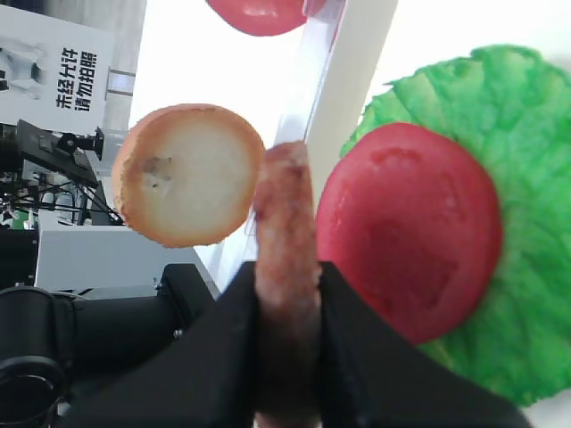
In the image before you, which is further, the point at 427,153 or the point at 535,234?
the point at 427,153

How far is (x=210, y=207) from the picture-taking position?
278 mm

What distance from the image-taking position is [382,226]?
0.541ft

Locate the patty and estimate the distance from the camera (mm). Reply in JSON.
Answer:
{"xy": [285, 295], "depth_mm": 90}

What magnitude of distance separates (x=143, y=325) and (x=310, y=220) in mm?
319

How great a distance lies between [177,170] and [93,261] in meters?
0.682

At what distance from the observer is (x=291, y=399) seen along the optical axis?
9.2cm

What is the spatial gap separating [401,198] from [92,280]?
2.704 feet

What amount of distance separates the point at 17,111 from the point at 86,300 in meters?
2.924

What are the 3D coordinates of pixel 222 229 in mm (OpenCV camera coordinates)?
(-43, 19, 288)

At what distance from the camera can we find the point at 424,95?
163 millimetres

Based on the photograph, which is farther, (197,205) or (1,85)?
(1,85)

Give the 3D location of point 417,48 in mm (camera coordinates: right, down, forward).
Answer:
(60, -70, 203)

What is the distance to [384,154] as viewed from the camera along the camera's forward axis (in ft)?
0.541

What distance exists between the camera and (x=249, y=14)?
0.234m

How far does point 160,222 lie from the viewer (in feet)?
0.860

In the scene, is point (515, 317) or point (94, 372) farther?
point (94, 372)

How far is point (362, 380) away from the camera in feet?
0.211
